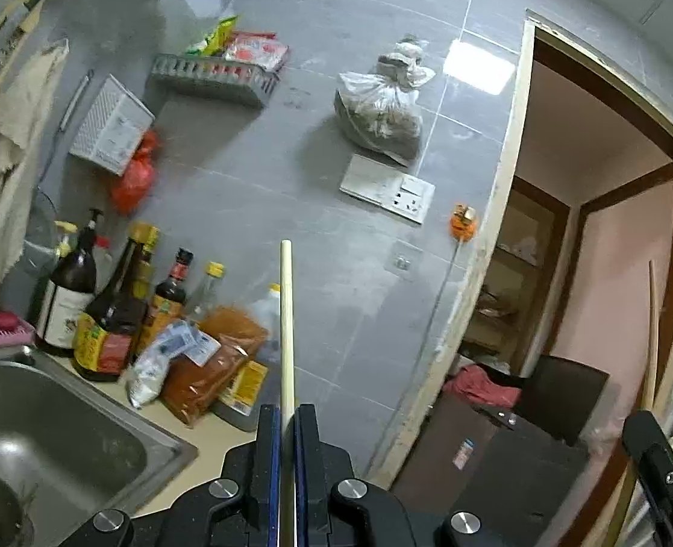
The spot at pixel (56,502) has a depth from the camera of 331mm.
The range from the camera to the spot at pixel (35,514) is 288mm.
Between the spot at pixel (519,440) and the spot at pixel (21,534), the lens is nearest to the spot at pixel (21,534).
The photo places the spot at pixel (572,199) at a depth of 1903mm.
The real-world distance between the spot at pixel (519,440) and the spot at pixel (103,262) is approximately 1221mm.
The spot at pixel (355,230) has a depth from the camera of 698mm.
The range from the camera to the spot at pixel (103,262) is 576mm.
